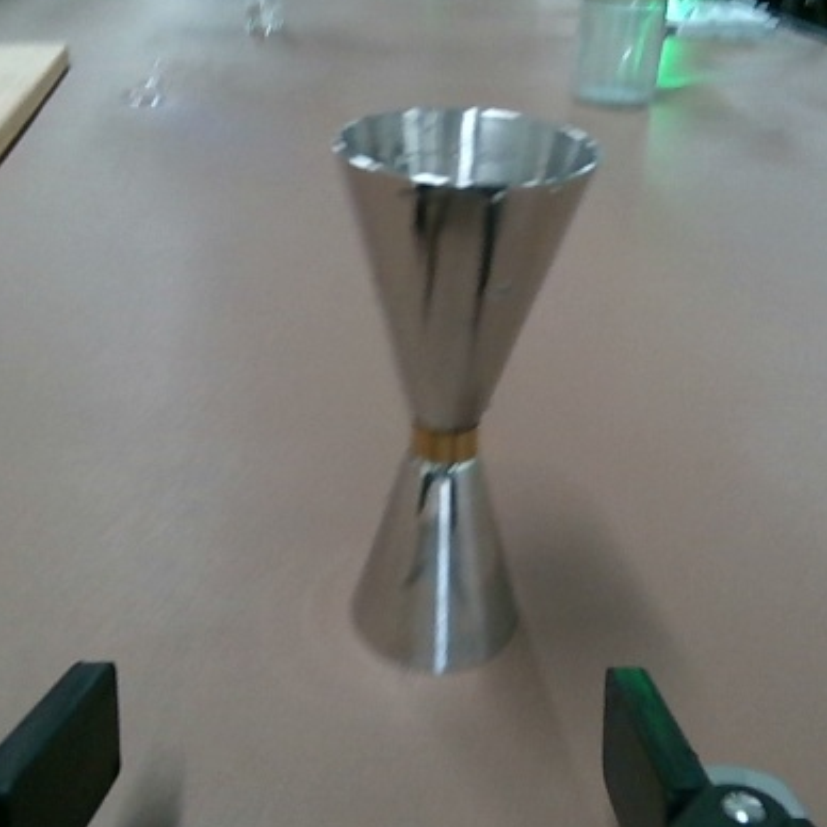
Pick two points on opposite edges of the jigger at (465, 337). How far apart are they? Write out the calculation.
Real size ≈ 12.1 cm
Edges: (465, 109), (465, 668)
Size in pixels = 668 - 109 = 559 px
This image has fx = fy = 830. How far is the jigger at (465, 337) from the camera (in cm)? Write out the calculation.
Depth = focal length × real size / size in pixels = 830 × 12.1 / 559 = 18.0 cm
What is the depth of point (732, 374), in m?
0.307
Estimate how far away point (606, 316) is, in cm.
34.5
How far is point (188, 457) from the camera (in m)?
0.250
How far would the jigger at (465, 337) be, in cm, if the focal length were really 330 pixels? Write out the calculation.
Depth = focal length × real size / size in pixels = 330 × 12.1 / 559 = 7.1 cm
